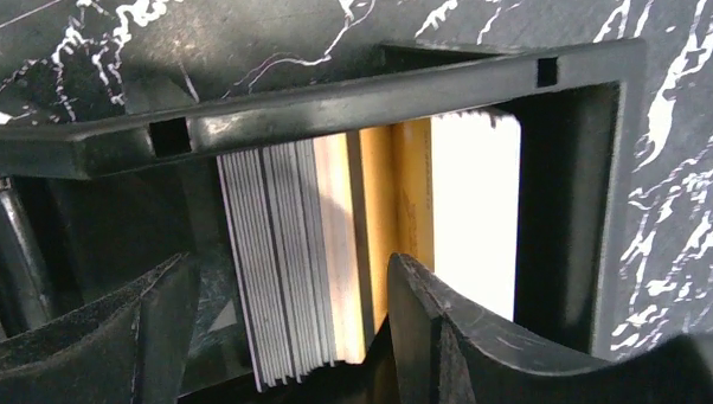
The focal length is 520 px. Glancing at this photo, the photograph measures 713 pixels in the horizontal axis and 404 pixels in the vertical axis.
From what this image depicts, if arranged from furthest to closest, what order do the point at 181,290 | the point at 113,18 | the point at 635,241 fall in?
the point at 635,241 → the point at 113,18 → the point at 181,290

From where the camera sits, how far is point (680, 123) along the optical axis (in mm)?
275

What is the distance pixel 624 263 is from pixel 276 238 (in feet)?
0.729

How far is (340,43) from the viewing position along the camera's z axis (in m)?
0.184

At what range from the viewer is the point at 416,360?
110 millimetres

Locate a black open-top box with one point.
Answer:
(288, 120)

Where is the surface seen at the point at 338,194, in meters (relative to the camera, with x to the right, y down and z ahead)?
(-0.006, -0.002, 0.154)

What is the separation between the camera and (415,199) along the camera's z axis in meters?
0.160

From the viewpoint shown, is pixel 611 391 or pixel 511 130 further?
pixel 511 130

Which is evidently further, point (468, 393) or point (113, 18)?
point (113, 18)

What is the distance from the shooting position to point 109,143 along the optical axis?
92 millimetres

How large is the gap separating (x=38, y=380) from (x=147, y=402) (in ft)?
0.136

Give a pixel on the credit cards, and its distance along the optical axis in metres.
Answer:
(322,256), 0.159 metres

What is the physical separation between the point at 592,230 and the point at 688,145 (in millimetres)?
163

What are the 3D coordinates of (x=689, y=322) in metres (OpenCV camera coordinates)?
(0.209, 0.076, 0.338)

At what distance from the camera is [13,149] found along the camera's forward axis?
0.097m

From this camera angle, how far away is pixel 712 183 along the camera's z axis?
302mm

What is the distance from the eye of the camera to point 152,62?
15.9cm
